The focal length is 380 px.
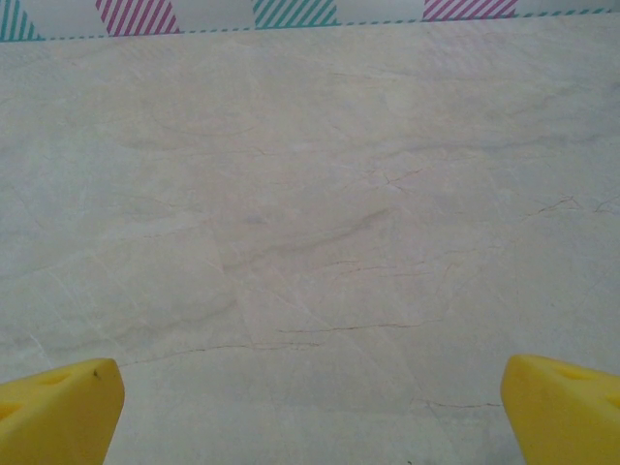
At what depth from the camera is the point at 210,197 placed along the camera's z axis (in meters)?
0.235

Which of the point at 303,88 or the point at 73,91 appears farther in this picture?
the point at 73,91

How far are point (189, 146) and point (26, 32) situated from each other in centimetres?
34.4

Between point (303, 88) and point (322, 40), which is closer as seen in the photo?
point (303, 88)

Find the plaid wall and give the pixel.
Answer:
(137, 15)

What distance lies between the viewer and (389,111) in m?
0.273

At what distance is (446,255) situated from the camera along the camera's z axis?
0.192m

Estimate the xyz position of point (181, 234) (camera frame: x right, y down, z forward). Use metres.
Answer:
(-0.071, 0.001, 0.217)

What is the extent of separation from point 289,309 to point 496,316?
0.094 metres

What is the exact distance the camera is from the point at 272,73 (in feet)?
1.063

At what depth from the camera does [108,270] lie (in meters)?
0.206

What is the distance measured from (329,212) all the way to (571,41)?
27.1 cm

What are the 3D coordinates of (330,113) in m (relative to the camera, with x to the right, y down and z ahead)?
(0.019, -0.088, 0.279)

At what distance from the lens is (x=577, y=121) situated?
248 mm

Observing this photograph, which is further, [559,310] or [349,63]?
[349,63]

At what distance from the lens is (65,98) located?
0.330m

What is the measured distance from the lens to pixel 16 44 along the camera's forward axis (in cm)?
41.7

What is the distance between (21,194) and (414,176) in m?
0.258
